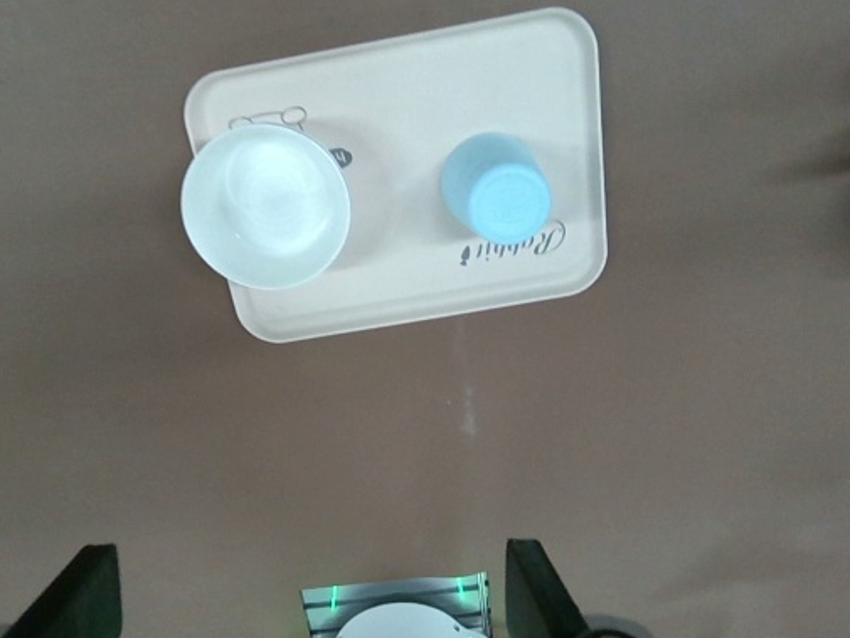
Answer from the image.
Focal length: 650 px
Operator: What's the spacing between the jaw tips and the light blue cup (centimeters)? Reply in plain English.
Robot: My estimate: 31.3 cm.
